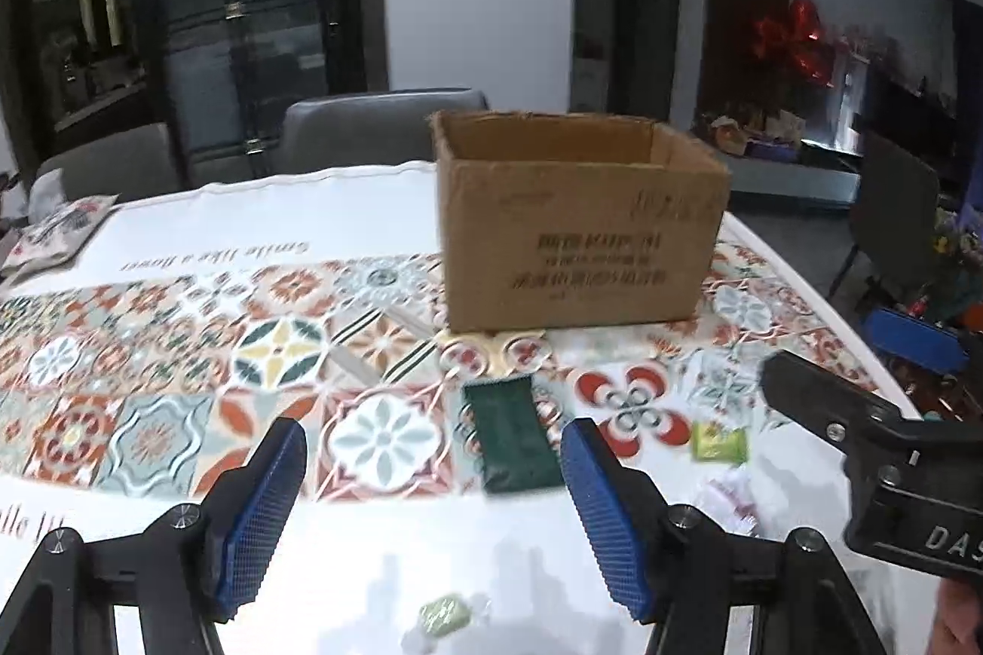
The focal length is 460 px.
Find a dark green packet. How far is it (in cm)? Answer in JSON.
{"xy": [520, 459], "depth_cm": 27.9}
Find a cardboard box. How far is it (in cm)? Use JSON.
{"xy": [566, 217], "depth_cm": 32.0}
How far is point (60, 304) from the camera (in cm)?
45.7
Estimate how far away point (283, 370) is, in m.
0.362
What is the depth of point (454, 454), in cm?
29.6
